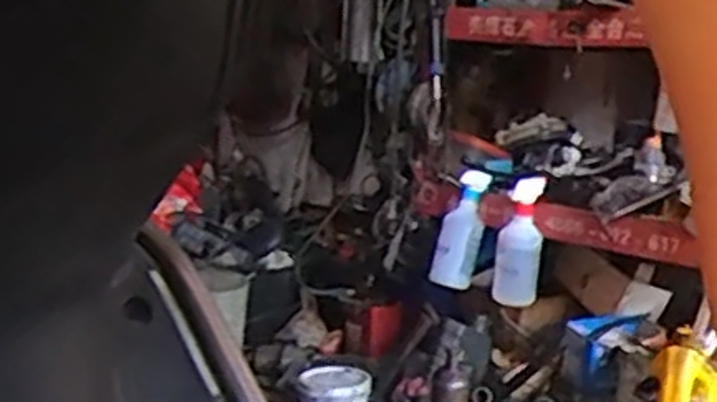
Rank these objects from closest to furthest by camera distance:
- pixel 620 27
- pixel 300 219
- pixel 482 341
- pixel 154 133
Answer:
pixel 154 133 → pixel 620 27 → pixel 482 341 → pixel 300 219

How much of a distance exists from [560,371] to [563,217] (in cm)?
27.5

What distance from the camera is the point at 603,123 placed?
5.715 ft

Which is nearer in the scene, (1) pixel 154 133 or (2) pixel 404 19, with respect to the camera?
(1) pixel 154 133

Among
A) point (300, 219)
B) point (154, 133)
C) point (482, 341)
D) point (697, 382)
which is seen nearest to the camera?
point (154, 133)

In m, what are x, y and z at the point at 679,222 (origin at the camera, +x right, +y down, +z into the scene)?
(0.472, 0.031, 1.374)

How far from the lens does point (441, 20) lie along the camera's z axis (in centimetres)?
162.7

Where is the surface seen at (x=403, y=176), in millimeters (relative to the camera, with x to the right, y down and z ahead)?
(81, -45, 1721)

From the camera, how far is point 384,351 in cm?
175.3

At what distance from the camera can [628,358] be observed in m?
1.450

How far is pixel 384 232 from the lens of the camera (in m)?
1.702

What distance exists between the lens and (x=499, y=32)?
1.587 metres

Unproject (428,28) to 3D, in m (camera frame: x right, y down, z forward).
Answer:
(0.121, -0.299, 1.661)

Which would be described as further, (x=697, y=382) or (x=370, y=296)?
(x=370, y=296)

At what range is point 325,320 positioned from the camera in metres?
1.886

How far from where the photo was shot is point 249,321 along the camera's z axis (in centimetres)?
180.1

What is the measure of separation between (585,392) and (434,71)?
23.46 inches

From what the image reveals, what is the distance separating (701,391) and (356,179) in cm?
102.5

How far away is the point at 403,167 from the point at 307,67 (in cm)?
76.3

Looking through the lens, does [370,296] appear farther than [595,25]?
Yes

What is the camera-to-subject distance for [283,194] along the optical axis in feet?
8.801

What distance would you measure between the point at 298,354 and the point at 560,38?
776 millimetres

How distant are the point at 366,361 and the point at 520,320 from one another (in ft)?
0.957
